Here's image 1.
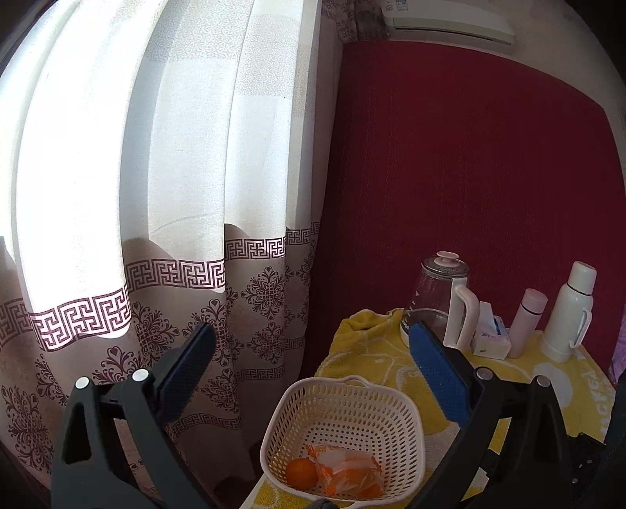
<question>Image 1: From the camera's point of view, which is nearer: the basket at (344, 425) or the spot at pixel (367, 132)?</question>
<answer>The basket at (344, 425).</answer>
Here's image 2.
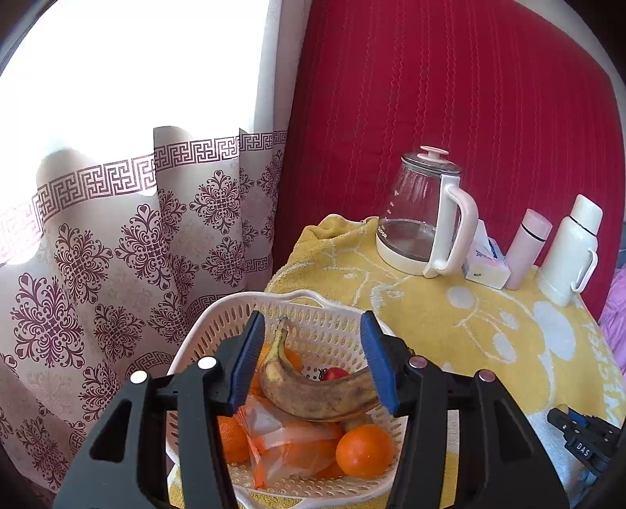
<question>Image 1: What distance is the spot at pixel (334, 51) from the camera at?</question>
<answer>80.8 centimetres.</answer>
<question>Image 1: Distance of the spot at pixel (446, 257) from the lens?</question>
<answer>41.9 centimetres.</answer>
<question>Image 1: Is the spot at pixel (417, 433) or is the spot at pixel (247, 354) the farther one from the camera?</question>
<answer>The spot at pixel (247, 354).</answer>
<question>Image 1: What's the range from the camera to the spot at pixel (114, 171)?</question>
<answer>20.0 centimetres.</answer>
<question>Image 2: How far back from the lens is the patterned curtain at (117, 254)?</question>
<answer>29.4 centimetres.</answer>
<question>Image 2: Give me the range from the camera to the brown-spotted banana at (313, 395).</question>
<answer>13.9 centimetres.</answer>
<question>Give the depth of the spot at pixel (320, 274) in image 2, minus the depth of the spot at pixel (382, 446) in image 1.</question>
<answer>12.2 centimetres.</answer>
